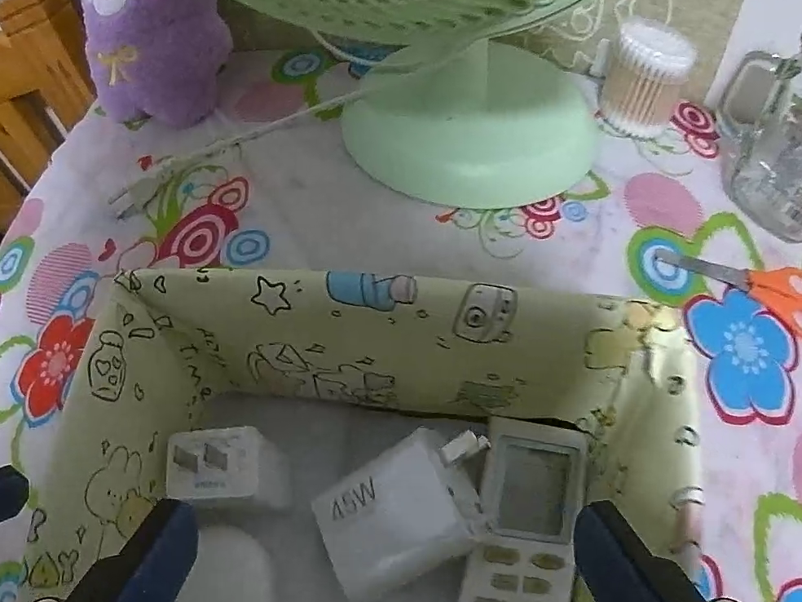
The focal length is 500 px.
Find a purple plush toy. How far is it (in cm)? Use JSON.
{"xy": [152, 15], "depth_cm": 25.3}
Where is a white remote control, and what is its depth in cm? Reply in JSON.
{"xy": [511, 569], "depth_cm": 17.4}
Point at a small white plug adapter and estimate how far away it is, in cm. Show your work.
Location: (226, 467)
Edges: (228, 427), (228, 510)
Apparent span = 510 - 427 = 83 px
True span ≈ 3.0 cm
Distance = focal length * true span / apparent span = 500 * 3.0 / 83 = 18.1 cm
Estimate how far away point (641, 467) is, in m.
0.14
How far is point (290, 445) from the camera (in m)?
0.22
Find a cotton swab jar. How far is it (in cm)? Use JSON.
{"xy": [641, 76], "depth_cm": 25.2}
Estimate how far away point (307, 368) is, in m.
0.18
